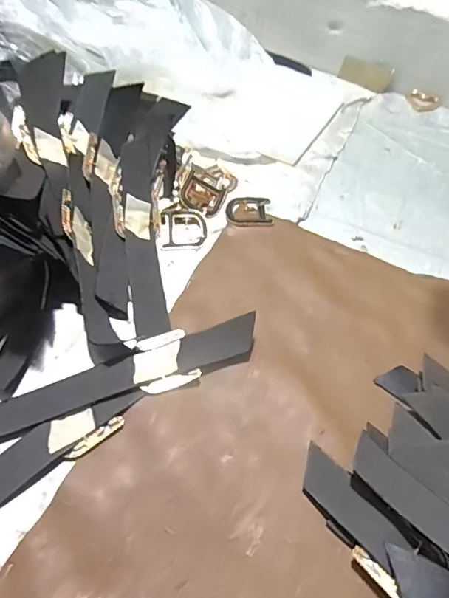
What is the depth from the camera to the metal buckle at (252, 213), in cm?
48.9
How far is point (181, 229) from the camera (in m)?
0.464
